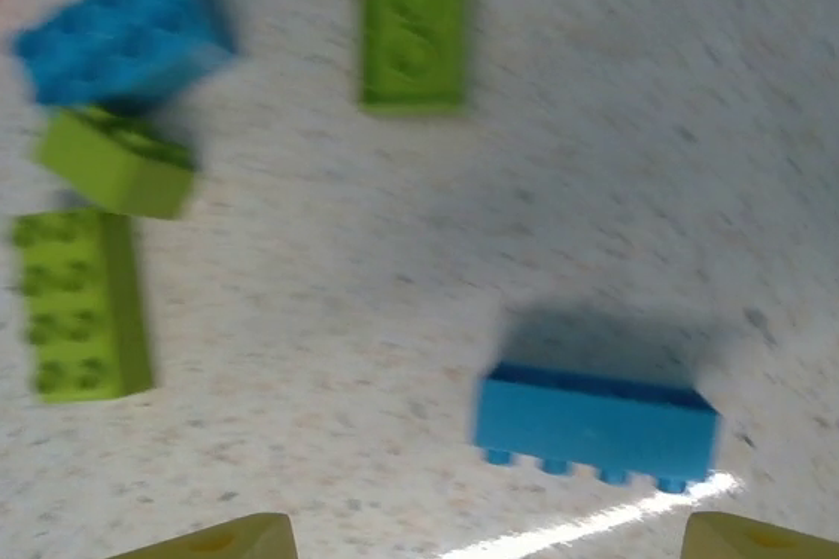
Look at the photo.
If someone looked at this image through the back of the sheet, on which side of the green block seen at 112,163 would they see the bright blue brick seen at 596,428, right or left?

left

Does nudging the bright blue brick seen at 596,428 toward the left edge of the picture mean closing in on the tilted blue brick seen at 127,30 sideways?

yes

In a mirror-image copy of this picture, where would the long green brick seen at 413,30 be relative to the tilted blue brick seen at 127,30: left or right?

left

